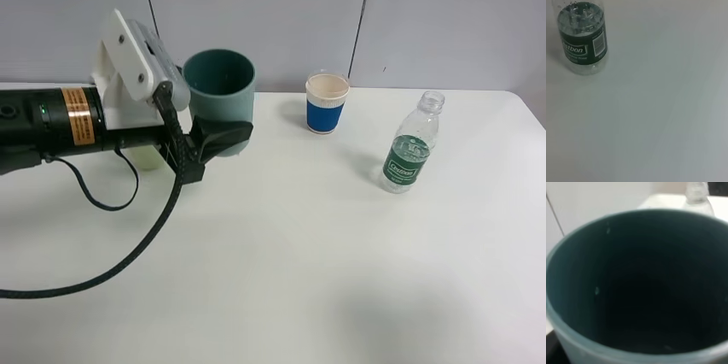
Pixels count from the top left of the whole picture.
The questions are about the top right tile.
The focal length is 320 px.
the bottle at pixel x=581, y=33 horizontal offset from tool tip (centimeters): 7.4 left
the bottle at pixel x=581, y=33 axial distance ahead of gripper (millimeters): 280
